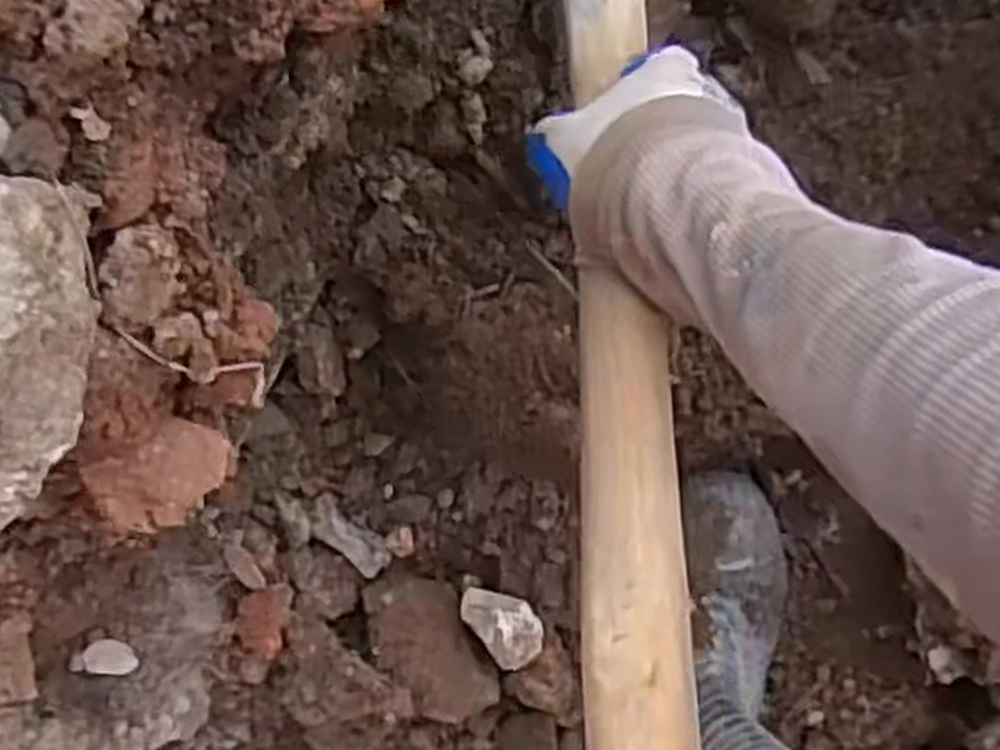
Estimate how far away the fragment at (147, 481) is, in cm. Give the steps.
Edges: (98, 516), (230, 441)
Physical size: about 7.3 cm
Size in the image = sqrt((230 - 98)^2 + (516 - 441)^2) = 152 px
Focal length: about 1120 px
Distance from the camera = focal length * physical size / size in the image = 1120 * 7.3 / 152 = 53.8 cm
